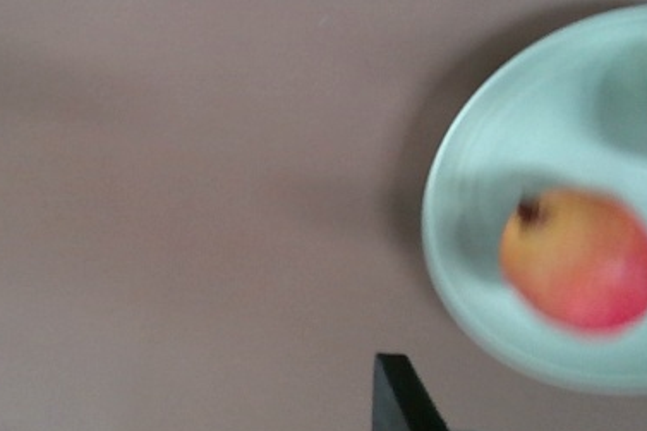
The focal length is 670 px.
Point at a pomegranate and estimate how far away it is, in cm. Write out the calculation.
Position in the image: (582, 261)
Edges: (533, 308), (630, 211)
Size in the image = √((630 - 533)² + (308 - 211)²) = 137 px
Real size ≈ 7.1 cm
Distance from the camera = focal length · real size / size in the image = 670 · 7.1 / 137 = 34.7 cm
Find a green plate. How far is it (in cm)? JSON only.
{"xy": [455, 229], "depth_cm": 39.6}
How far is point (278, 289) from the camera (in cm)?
43.7
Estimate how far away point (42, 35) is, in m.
0.407
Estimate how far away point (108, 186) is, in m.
0.432
